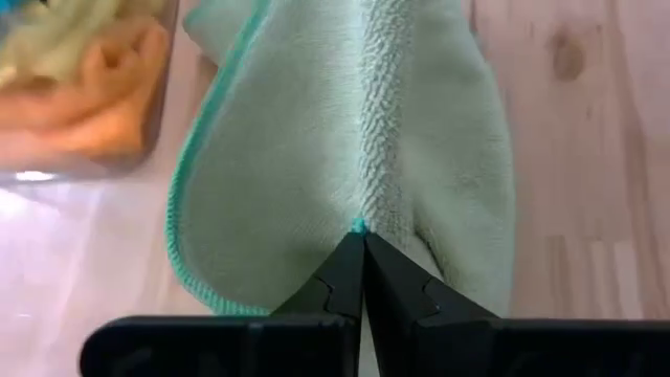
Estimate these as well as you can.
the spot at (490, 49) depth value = 215 millimetres
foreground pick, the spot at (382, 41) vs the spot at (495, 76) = the spot at (382, 41)
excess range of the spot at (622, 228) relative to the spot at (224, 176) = 36 millimetres
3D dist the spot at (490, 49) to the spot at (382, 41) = 121 millimetres
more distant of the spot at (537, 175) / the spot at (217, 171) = the spot at (537, 175)
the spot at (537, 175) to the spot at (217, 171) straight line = 168 millimetres
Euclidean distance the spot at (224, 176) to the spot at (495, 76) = 173 millimetres
